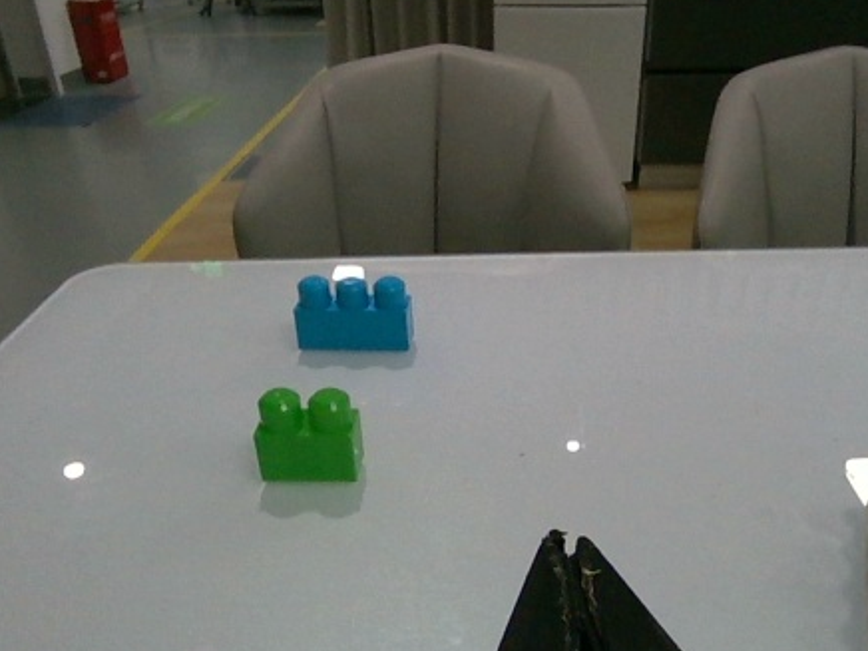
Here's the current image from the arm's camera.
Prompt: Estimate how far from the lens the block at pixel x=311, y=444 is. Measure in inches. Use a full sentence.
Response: From where the picture was taken, the block at pixel x=311, y=444 is about 20.1 inches away.

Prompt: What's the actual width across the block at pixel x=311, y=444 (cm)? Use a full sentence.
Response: The block at pixel x=311, y=444 measures 6.7 centimeters across.

